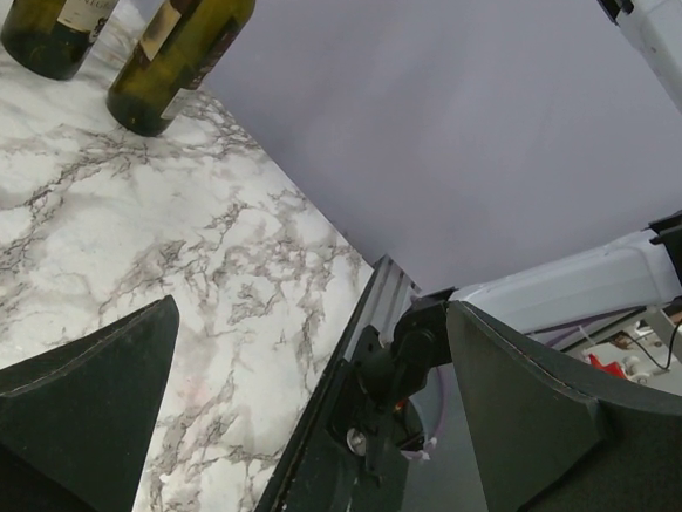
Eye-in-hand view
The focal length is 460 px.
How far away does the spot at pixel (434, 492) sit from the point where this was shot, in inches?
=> 20.8 inches
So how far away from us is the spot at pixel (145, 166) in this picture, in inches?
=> 19.8 inches
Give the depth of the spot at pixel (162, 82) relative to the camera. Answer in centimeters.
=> 48.6 centimeters
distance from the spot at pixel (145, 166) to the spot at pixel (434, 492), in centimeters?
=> 49.2 centimeters
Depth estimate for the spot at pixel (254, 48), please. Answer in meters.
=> 0.713 meters
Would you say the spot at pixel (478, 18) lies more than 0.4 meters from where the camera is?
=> Yes
